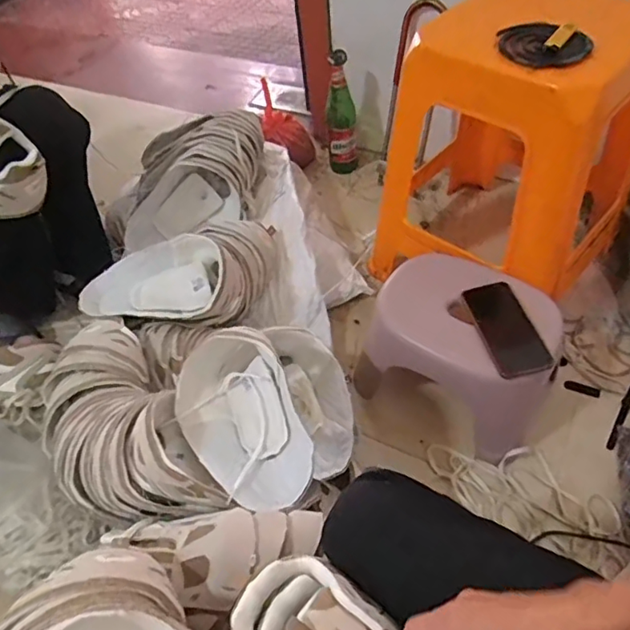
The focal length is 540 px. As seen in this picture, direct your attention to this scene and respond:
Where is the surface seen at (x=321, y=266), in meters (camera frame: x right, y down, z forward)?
(0.012, -0.096, 1.072)

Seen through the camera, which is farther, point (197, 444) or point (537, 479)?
point (537, 479)

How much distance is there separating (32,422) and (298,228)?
591 millimetres

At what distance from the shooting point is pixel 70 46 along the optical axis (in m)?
2.315

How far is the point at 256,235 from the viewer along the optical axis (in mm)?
994

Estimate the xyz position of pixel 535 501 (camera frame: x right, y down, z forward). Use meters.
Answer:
(0.335, 0.284, 0.820)

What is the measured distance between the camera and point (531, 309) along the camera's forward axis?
0.786m

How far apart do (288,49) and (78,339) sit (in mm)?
1496

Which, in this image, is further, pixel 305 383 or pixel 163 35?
pixel 163 35

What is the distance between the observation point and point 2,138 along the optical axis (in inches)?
33.17

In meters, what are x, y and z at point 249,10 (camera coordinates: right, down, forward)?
(-0.273, -1.272, 2.254)

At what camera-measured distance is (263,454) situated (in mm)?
659

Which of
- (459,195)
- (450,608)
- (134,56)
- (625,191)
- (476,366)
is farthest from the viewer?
(134,56)

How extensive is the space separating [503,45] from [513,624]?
715 mm

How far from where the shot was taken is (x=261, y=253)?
3.233 feet

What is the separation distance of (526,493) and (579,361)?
29.2 centimetres

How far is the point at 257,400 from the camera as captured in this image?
0.698 m

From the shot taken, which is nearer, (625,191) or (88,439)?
(88,439)

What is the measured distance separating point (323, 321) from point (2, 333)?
0.652 metres

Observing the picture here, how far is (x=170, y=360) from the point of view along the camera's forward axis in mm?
873

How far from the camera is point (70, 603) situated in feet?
1.425

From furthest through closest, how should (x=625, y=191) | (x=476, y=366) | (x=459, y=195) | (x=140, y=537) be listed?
1. (x=459, y=195)
2. (x=625, y=191)
3. (x=476, y=366)
4. (x=140, y=537)

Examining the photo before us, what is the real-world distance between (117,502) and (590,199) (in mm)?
1003
